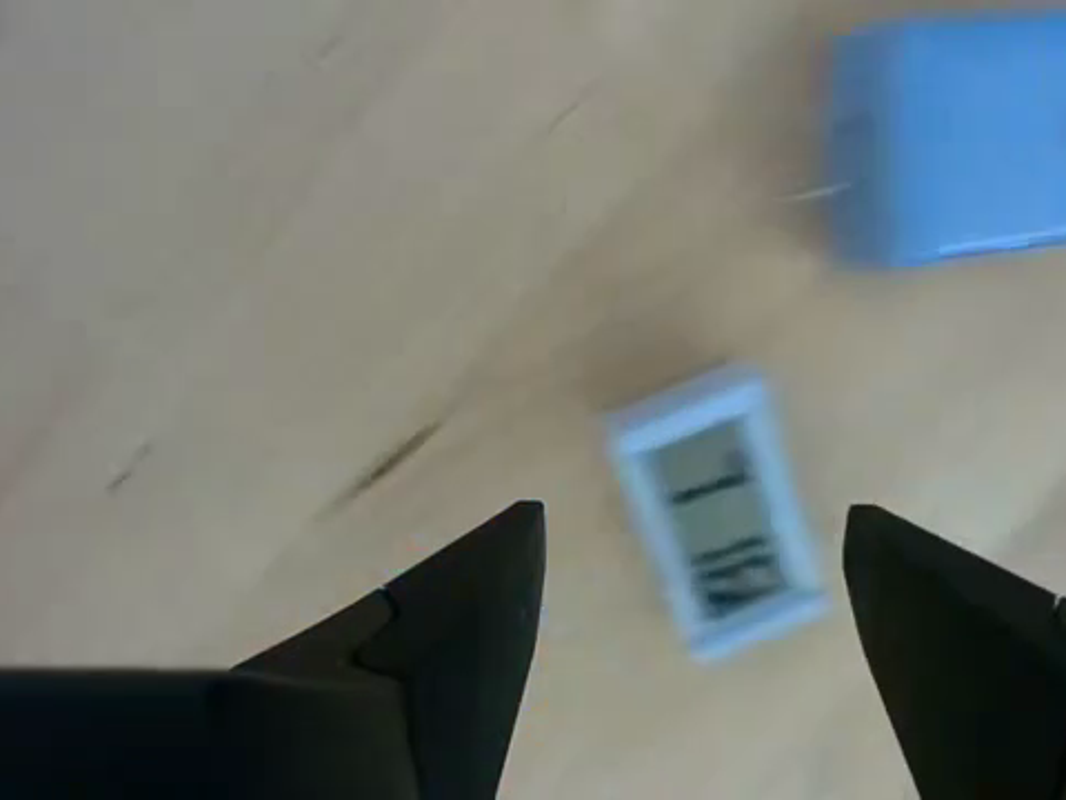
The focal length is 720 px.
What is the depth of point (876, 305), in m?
0.169
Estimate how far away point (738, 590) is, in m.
0.166
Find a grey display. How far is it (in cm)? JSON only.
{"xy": [718, 512], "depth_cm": 15.9}
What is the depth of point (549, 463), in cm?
16.2
